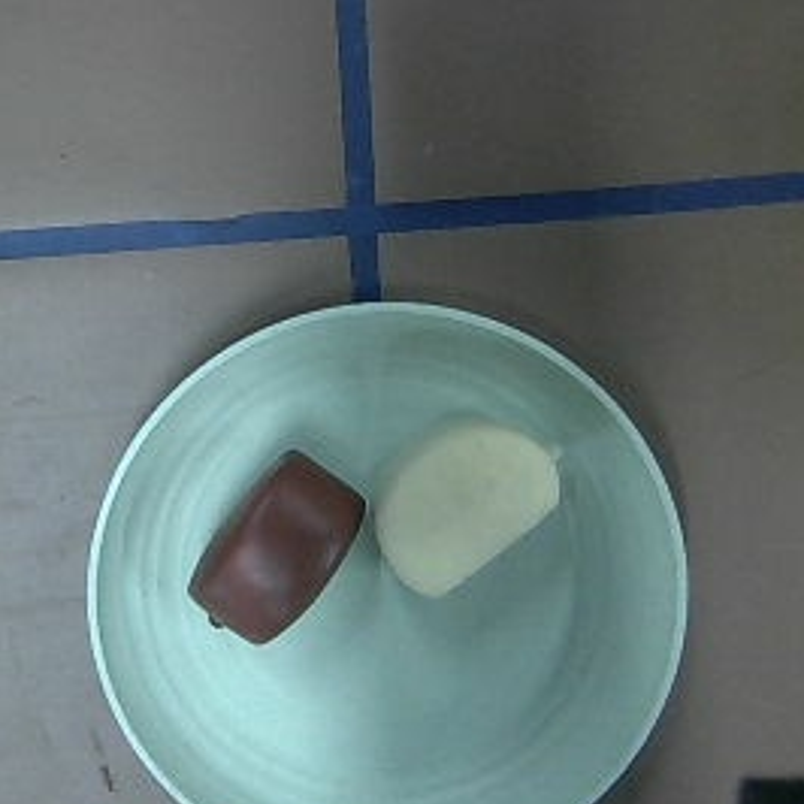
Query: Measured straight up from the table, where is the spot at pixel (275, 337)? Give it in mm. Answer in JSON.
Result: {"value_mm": 20}
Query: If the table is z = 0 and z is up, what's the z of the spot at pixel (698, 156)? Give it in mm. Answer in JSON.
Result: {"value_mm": 0}
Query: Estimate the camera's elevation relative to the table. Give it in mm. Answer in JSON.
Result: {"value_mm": 475}
